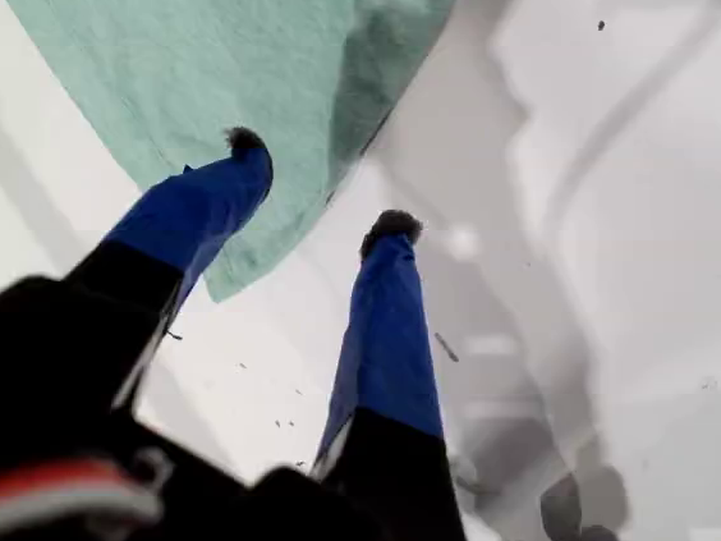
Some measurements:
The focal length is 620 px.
The camera sees the desk located at (648, 220) at a depth of 228mm.
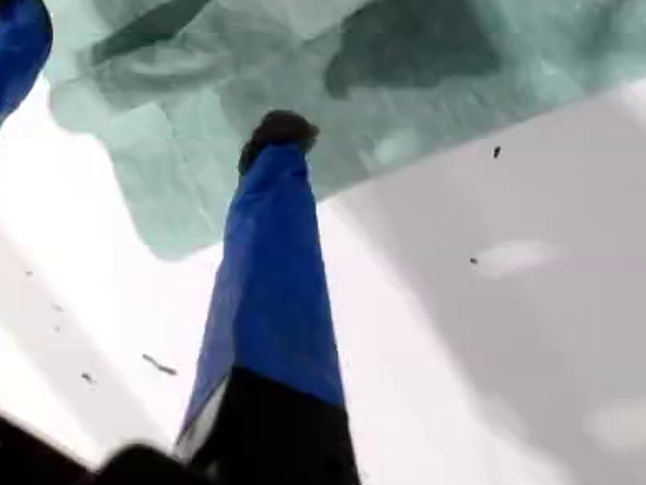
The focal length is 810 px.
The camera sees pixel (502, 470) at a depth of 236mm.
